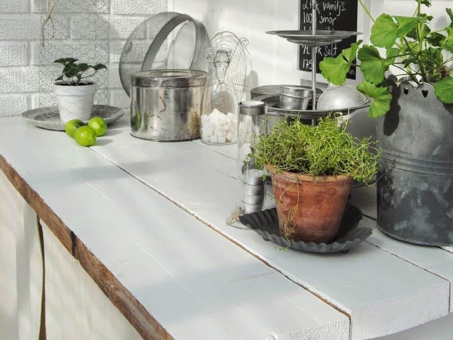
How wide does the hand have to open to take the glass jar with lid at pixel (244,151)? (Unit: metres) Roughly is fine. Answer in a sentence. A grasp on the glass jar with lid at pixel (244,151) requires a jaw opening of about 0.05m.
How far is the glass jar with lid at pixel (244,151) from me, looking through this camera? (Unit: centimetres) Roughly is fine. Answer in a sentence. The glass jar with lid at pixel (244,151) sits 178cm from the camera.
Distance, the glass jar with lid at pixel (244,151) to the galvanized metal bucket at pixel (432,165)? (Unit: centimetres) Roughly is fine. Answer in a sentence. The segment joining the glass jar with lid at pixel (244,151) and the galvanized metal bucket at pixel (432,165) has a length of 38cm.
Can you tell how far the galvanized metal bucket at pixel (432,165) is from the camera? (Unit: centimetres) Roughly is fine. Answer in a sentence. Relative to the camera, the galvanized metal bucket at pixel (432,165) sits at a depth of 152cm.
